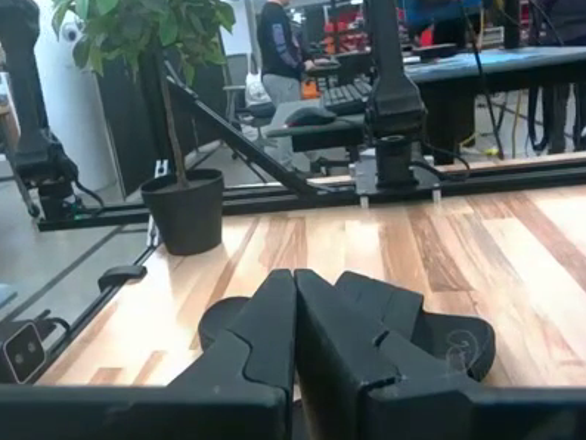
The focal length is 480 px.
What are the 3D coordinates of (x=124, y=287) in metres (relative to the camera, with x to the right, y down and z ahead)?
(-0.215, 0.086, 0.596)

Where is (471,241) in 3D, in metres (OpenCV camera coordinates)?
(0.213, 0.025, 0.600)

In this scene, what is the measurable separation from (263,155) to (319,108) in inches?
20.68

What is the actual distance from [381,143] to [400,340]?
0.706 metres

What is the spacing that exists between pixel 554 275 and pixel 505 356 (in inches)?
5.94

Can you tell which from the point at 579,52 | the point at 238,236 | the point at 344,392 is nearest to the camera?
the point at 344,392

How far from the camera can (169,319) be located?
0.504 metres

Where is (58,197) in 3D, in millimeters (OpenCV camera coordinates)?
(-444, -43, 865)

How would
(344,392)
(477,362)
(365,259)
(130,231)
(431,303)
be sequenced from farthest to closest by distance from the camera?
(130,231) > (365,259) > (431,303) > (477,362) > (344,392)

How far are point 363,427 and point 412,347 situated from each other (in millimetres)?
14

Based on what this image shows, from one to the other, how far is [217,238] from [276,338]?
627mm

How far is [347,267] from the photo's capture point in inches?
22.40

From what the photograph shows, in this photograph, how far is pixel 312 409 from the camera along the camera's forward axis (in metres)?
0.087

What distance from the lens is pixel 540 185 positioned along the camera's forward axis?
2.469 feet

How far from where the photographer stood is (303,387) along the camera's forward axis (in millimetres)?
91

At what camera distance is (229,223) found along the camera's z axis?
30.56 inches

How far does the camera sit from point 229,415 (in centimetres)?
3.5

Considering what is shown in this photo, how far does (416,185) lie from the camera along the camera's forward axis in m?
0.763

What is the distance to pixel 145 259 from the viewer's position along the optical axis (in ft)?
2.231

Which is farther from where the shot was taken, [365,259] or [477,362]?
[365,259]

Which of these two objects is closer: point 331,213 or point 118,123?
point 331,213

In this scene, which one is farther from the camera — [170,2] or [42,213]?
[42,213]

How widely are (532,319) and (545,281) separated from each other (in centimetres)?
7.6
